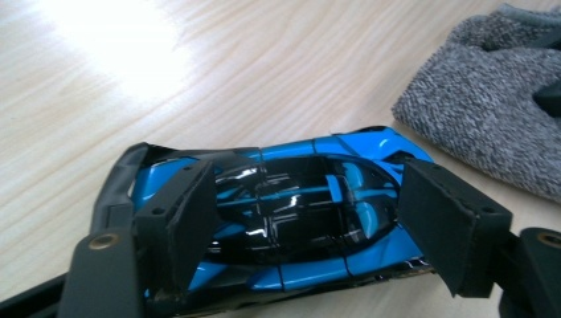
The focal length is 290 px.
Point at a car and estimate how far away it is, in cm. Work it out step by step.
Pixel: (310, 237)
Endpoints: (277, 145), (292, 297)
Apparent span = sqrt((292 - 277)^2 + (297 - 145)^2) = 153 px
True span ≈ 6.2 cm
Distance from the camera = focal length * true span / apparent span = 290 * 6.2 / 153 = 11.8 cm
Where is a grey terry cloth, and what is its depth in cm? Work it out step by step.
Pixel: (466, 104)
Endpoints: (397, 104), (535, 104)
Apparent span = 535 - 397 = 138 px
True span ≈ 7.1 cm
Distance from the camera = focal length * true span / apparent span = 290 * 7.1 / 138 = 14.9 cm
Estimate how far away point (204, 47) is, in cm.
19.9
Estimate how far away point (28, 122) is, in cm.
16.3
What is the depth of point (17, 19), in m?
0.207
